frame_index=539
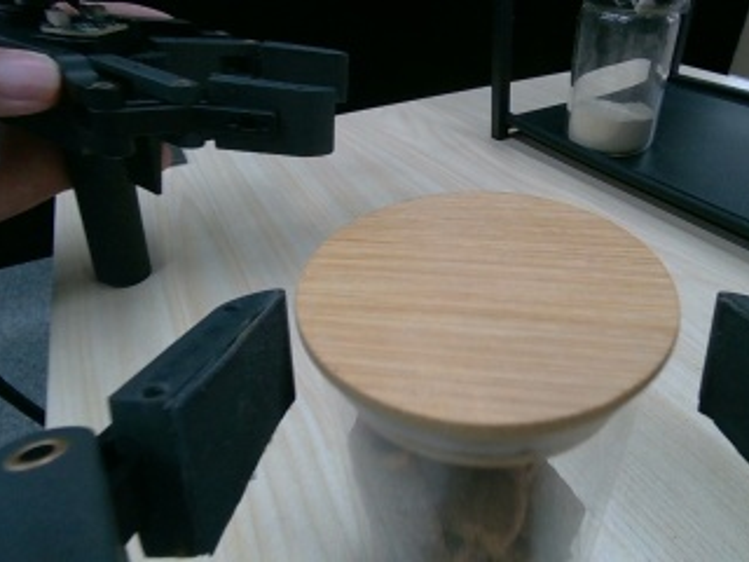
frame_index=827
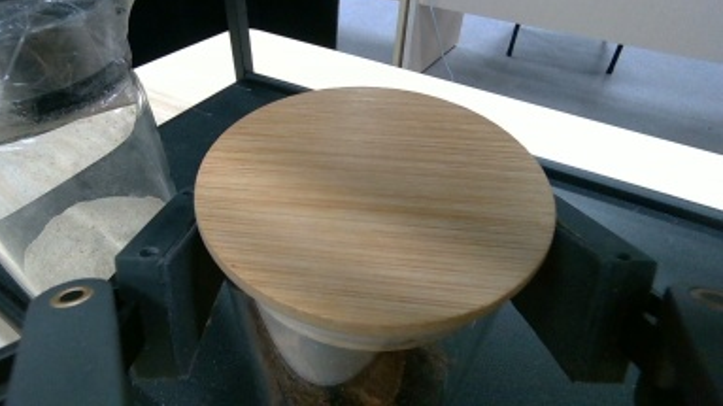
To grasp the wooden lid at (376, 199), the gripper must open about 0.054 m.
